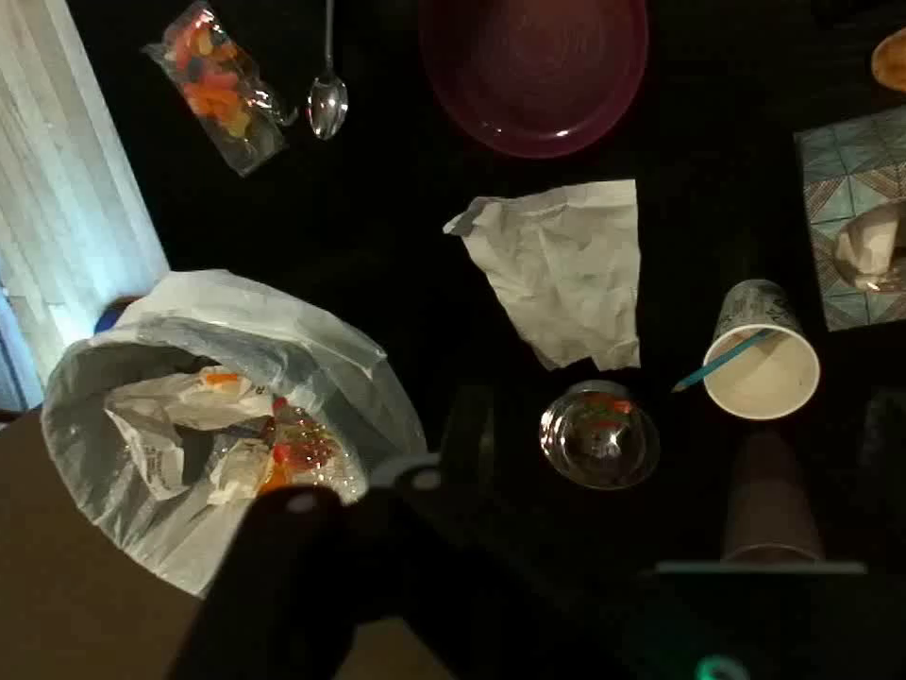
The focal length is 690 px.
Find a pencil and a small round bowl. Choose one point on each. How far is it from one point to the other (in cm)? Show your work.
Pencil: at (725, 359), depth: about 55.2 cm
Small round bowl: at (585, 451), depth: about 71.1 cm
Gap in the image plane: about 14.2 cm
Depth gap = 71.1 - 55.2 = 15.9 cm
Straight-line distance = sqrt(gap in the image plane^2 + depth gap^2) = sqrt(14.2^2 + 15.9^2) = 21.3 cm
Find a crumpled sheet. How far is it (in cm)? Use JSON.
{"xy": [570, 274], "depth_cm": 64.8}
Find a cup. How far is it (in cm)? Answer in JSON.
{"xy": [753, 303], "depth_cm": 56.9}
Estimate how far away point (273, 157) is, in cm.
67.3
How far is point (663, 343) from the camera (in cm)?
67.6
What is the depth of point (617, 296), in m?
0.65
